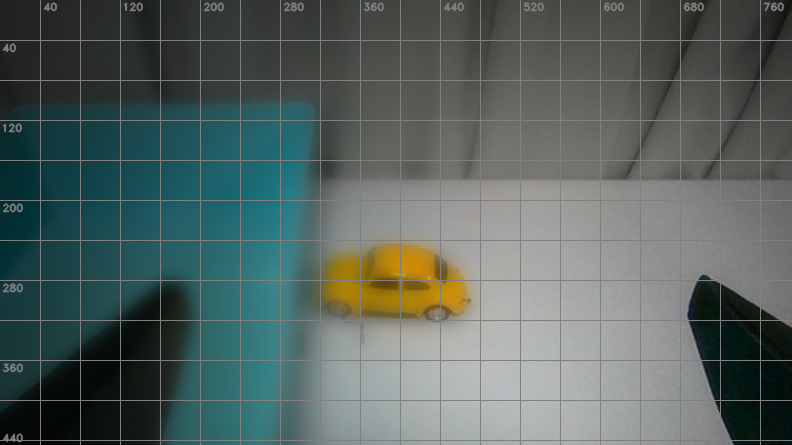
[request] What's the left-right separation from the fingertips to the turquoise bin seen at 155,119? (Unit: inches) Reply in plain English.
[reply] It comes to 7.3 inches to the left.
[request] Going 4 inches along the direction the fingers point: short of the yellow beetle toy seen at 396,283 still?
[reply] Yep.
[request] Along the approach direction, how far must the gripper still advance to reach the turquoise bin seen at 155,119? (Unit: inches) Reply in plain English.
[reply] Roughly 14.7 inches ahead of the tips.
